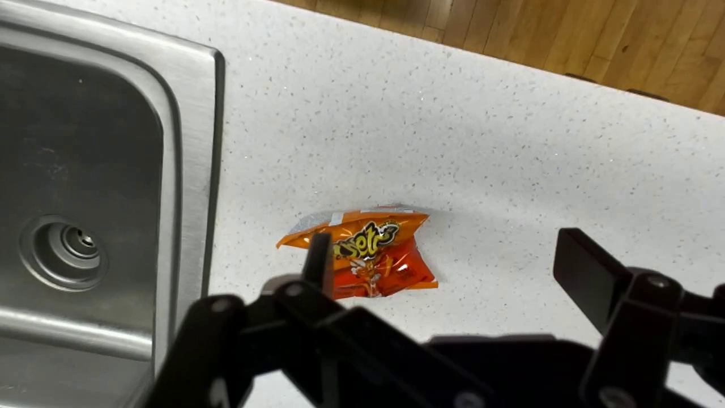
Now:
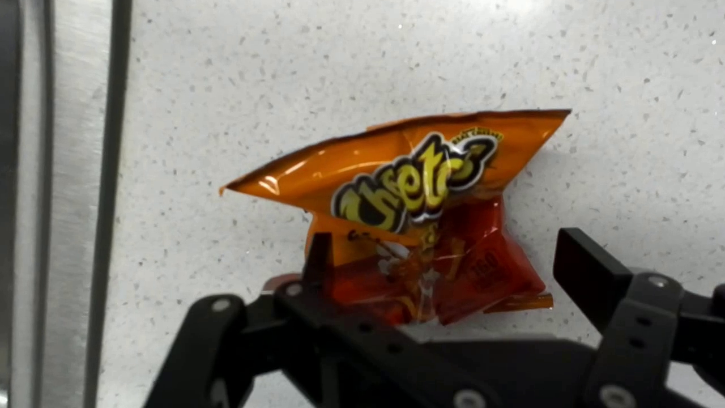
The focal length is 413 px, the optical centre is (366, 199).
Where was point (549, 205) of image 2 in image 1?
[440, 236]
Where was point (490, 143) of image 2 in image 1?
[395, 227]
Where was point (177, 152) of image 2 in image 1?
[246, 213]
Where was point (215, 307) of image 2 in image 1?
on the gripper
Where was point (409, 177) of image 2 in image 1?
[361, 241]
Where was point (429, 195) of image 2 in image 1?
[370, 248]
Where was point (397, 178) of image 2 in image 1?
[356, 241]
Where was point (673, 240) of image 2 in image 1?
[504, 251]
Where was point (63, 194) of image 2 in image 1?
[187, 234]
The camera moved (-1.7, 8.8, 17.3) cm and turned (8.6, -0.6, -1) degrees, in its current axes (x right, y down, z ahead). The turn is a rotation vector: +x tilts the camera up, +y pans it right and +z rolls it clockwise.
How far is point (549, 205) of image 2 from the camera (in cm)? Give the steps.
Same point in image 1: (440, 236)
Lens distortion: small
Without the rotation = (440, 236) rotated by (-8.6, 0.6, 1) degrees = (445, 301)
Disparity in x = 445 - 549 = -104 px
Pixels from centre = 445 - 366 = 79 px
Depth = (focal length * move right - pixels from centre * move ahead) / disparity = (413 * (-1.7) - 79 * 17.3) / (-104) = (-702.1 - 1366.7) / (-104) = -2068.8 / (-104) = 19.9 cm
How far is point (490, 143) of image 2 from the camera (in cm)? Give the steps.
Same point in image 1: (395, 227)
Lens distortion: small
Without the rotation = (395, 227) rotated by (-8.6, 0.6, 1) degrees = (399, 291)
Disparity in y = 291 - 143 = 148 px
Pixels from centre = 291 - 199 = 92 px
Depth = (focal length * move down - pixels from centre * move ahead) / disparity = (413 * 8.8 - 92 * 17.3) / 148 = (3634.4 - 1591.6) / 148 = 2042.8 / 148 = 13.8 cm
